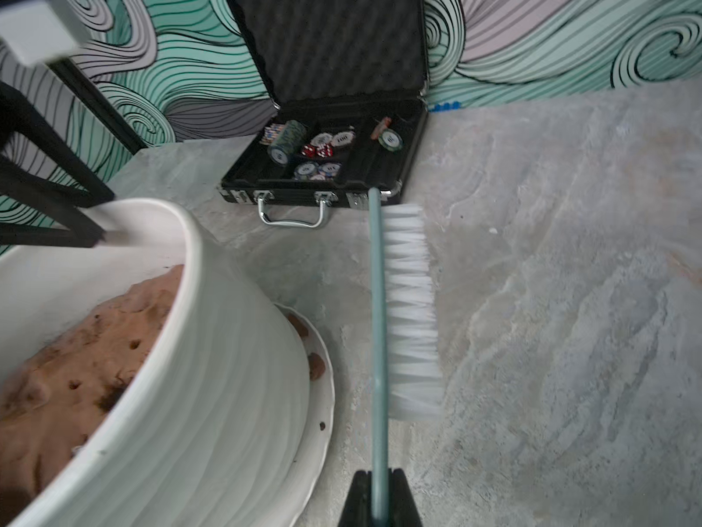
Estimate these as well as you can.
camera depth of the white saucer at (322, 411) = 25.5 centimeters
nearest to cam (point (212, 120)|point (529, 317)) = point (529, 317)
point (229, 469) to the white saucer at (322, 411) straight line = 9.7 centimeters
point (638, 459) distance from point (212, 120) = 81.9 centimeters
point (229, 469) distance to camera = 16.9 centimeters
point (638, 459) or point (544, 30) farther away = point (544, 30)
depth of point (66, 122) = 68.2 centimeters
camera-to-point (531, 214) distance = 30.9 centimeters
